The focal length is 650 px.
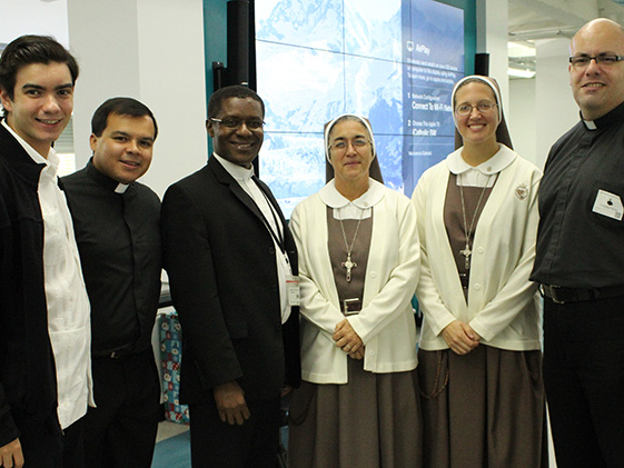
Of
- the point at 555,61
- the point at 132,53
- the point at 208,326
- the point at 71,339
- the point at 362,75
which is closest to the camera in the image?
the point at 71,339

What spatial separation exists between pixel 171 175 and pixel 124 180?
1.77 metres

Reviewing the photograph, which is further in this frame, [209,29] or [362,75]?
[362,75]

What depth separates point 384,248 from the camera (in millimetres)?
2461

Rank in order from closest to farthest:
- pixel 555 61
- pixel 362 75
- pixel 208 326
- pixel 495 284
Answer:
1. pixel 208 326
2. pixel 495 284
3. pixel 362 75
4. pixel 555 61

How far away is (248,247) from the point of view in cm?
219

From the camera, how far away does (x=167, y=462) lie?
3.32 m

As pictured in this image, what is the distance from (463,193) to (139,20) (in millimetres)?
2144

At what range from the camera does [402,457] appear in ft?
8.12

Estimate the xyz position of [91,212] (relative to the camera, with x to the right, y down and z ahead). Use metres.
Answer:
(-0.68, -0.07, 2.04)

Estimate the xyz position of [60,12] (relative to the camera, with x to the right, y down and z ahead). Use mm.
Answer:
(-3027, -2667, 7949)

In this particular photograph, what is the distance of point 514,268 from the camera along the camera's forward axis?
2.46 metres

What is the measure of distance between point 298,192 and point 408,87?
67.4 inches

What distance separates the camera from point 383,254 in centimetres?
245

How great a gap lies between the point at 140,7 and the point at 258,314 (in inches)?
87.9

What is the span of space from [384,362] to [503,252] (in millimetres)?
609

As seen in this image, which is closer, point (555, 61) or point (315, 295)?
point (315, 295)

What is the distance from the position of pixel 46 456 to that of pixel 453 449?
59.3 inches

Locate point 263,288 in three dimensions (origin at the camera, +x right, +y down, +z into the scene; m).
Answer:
(-0.16, 0.18, 2.21)

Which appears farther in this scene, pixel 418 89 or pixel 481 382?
pixel 418 89

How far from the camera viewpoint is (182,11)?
12.7ft

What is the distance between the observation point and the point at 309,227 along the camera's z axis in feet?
8.35

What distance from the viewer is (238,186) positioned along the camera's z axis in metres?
2.26
